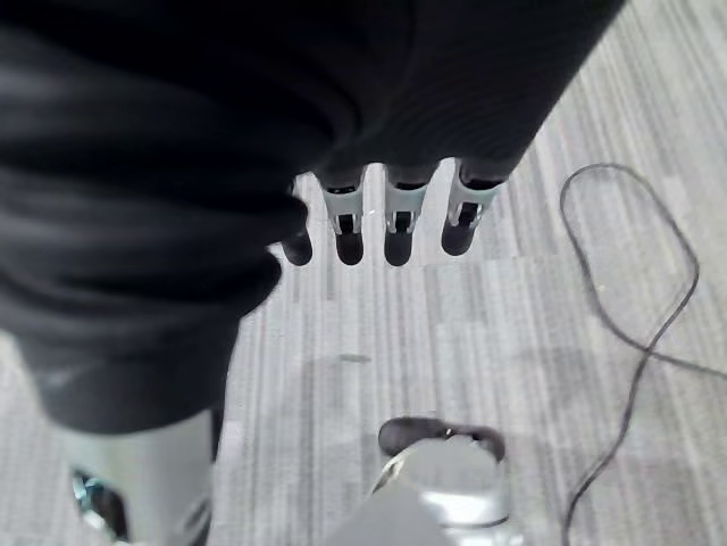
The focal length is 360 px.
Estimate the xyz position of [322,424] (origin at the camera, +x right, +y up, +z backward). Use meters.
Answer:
(-0.040, -0.218, -0.588)

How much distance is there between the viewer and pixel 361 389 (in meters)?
0.59

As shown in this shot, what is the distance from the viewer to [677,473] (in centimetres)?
49.3

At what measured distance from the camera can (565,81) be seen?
0.236ft

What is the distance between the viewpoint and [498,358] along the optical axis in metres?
0.57

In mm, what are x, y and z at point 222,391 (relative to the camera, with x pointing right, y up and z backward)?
(-31, -25, -88)

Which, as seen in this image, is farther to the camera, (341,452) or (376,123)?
(341,452)

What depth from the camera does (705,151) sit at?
0.60 meters

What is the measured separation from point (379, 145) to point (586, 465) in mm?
617

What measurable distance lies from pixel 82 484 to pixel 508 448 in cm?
58.7

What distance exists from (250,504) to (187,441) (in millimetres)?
619

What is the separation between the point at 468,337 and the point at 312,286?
280 millimetres

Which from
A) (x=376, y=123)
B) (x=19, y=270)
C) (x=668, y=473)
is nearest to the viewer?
(x=19, y=270)

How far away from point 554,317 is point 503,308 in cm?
7.7

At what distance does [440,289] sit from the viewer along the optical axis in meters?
0.61

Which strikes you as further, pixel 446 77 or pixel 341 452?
pixel 341 452

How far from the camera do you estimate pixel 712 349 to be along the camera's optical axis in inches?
20.62

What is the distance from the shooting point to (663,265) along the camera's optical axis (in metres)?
0.57

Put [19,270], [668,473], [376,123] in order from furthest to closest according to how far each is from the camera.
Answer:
[668,473] → [376,123] → [19,270]

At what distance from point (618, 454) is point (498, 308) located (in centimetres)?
26.0

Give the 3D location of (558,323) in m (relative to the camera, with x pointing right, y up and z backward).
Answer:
(0.335, -0.050, -0.568)

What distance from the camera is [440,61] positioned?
6.3 centimetres
